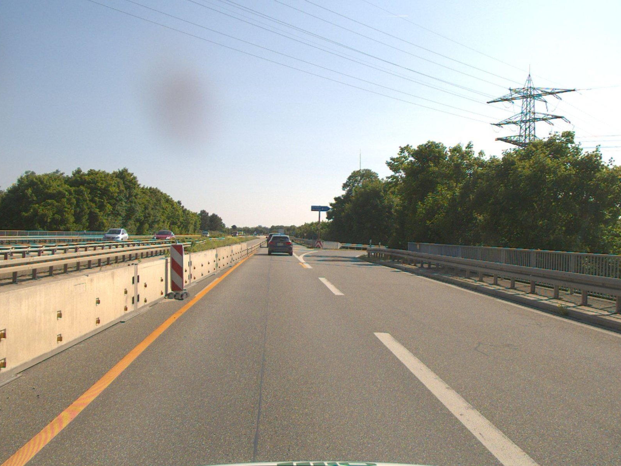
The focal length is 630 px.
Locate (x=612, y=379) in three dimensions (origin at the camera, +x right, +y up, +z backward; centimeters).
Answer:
(325, -150, -684)

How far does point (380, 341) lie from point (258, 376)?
9.08ft

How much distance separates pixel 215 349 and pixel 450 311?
6047 mm

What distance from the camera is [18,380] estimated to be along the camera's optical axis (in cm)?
638

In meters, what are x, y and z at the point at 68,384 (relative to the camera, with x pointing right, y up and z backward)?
(-2.44, -1.45, -6.24)

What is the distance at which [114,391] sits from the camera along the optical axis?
6.01 meters

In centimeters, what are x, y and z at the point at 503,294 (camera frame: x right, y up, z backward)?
(484, -148, -1586)

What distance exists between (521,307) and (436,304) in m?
1.77

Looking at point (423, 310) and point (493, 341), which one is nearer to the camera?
point (493, 341)

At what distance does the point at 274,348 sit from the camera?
828 cm

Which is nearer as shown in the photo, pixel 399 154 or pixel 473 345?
pixel 473 345

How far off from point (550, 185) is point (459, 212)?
13.8 m

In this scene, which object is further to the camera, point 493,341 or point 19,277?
point 19,277

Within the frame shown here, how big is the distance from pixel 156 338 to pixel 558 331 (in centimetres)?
630

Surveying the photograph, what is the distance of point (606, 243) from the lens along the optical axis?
97.0 feet

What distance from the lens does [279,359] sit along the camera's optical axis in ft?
24.9

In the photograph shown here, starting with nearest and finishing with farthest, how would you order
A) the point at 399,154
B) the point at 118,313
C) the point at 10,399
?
the point at 10,399, the point at 118,313, the point at 399,154

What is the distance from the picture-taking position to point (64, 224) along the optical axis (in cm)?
7106

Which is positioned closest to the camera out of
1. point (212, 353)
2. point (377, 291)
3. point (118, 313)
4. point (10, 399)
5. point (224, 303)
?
point (10, 399)

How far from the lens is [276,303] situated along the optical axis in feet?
44.2

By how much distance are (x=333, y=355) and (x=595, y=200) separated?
21918mm

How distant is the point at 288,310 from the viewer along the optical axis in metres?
12.3

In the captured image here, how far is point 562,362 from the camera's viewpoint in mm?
7681
